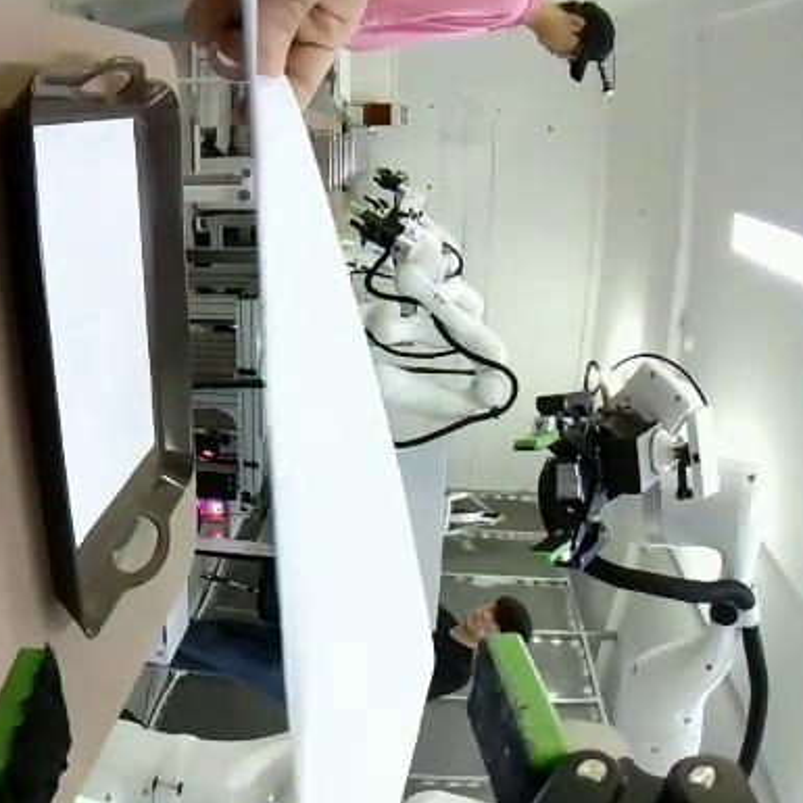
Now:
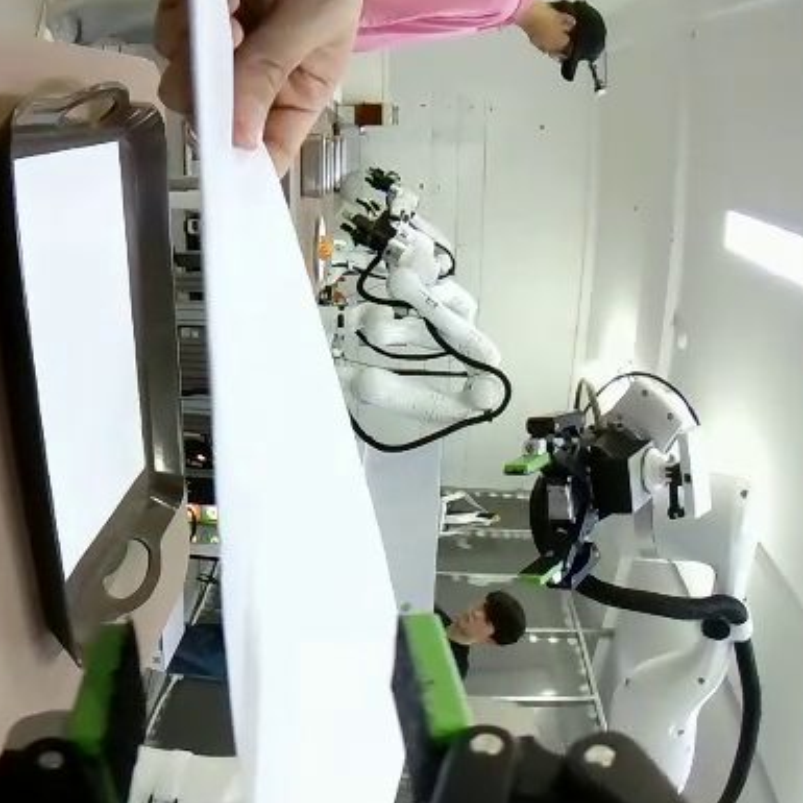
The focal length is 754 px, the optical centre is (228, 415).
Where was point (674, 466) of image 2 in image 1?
[682, 446]
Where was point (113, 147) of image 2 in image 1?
[128, 123]
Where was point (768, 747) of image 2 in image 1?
[772, 746]
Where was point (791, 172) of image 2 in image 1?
[798, 173]
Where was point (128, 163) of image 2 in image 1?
[142, 141]
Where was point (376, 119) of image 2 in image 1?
[385, 120]
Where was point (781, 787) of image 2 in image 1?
[782, 787]
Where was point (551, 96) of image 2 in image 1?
[559, 98]
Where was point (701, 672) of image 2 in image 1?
[709, 659]
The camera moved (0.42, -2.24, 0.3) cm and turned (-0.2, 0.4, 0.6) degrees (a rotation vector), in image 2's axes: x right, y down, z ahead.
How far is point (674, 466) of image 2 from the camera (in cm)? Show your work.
Match in image 1: (682, 446)
Lens distortion: too large to triangulate
Estimated depth ≈ 57.2 cm
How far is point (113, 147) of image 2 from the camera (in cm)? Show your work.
Match in image 1: (128, 123)
Lens distortion: too large to triangulate
Estimated depth ≈ 58.7 cm
